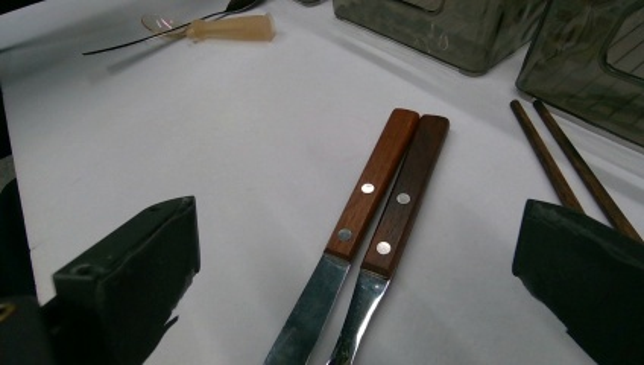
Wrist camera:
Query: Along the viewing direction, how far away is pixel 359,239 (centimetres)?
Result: Maybe 14.2 centimetres.
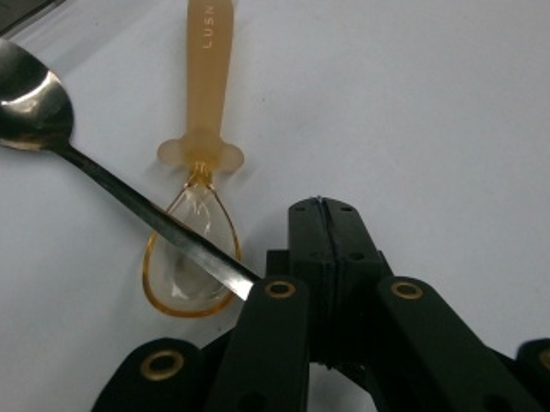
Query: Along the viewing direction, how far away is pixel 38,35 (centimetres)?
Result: Maybe 15.1 centimetres.
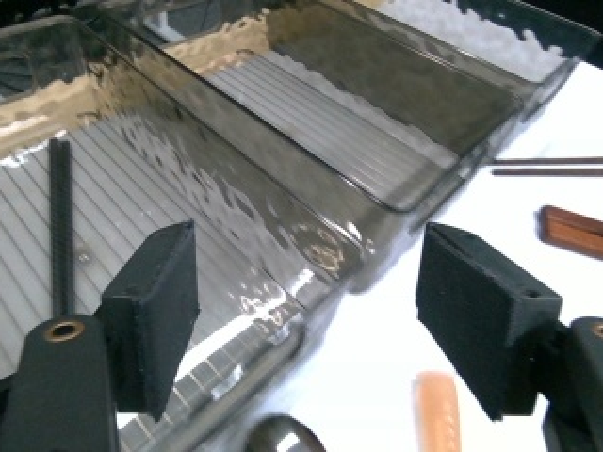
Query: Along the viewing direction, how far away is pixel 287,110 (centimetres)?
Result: Maybe 35.5 centimetres.
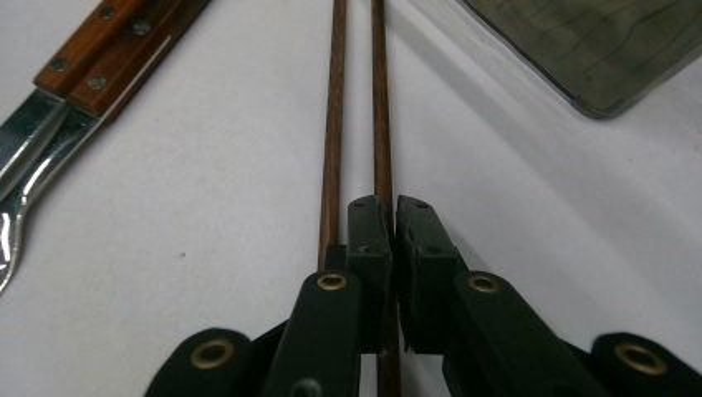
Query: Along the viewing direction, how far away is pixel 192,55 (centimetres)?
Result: Maybe 14.1 centimetres.
